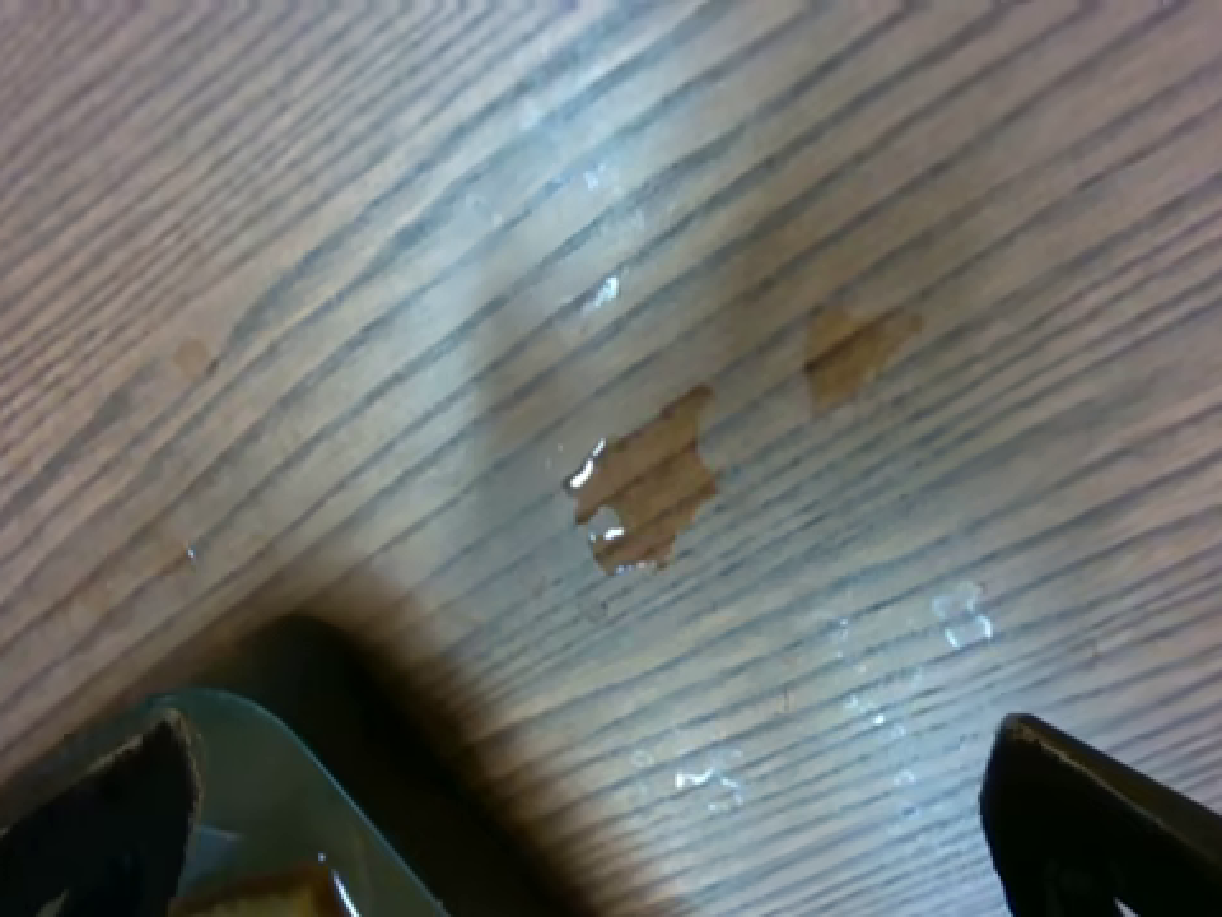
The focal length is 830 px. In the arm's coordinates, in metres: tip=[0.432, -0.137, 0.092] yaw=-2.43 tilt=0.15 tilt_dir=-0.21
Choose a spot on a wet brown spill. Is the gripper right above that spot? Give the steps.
Wet brown spill: pixel (647, 475)
Where the gripper would land: (626, 476)
Gap right in the picture ~ 0.005 m
Gap up in the picture ~ 0.001 m
Picture right, in the arm's axes = (cos(yaw), sin(yaw)) = (cos(-2.43), sin(-2.43)) = (-0.757, -0.653)
Picture up, in the arm's axes = (-sin(yaw), cos(yaw)) = (0.653, -0.757)
Move = gap right * picture right + gap up * picture up = 0.005 * (-0.757, -0.653) + 0.001 * (0.653, -0.757) = (-0.003, -0.004) m
New position = tip + move = (0.432, -0.137) + (-0.003, -0.004) = (0.429, -0.141) m
Length of the move = sqrt((-0.003)**2 + (-0.004)**2) = 0.005 m
Lined up (within 0.02 m)? 0.005 < 0.02, so yes
